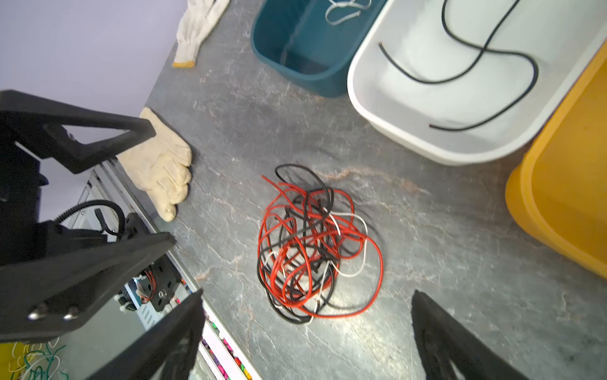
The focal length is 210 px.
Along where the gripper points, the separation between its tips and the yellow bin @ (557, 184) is 0.106m.
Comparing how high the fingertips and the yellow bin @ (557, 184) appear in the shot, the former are lower.
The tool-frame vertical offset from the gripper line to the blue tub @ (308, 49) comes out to 0.111m up.
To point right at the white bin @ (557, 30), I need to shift 0.245m right and 0.118m up.
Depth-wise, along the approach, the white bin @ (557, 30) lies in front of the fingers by 0.181m.
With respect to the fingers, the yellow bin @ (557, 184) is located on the right.
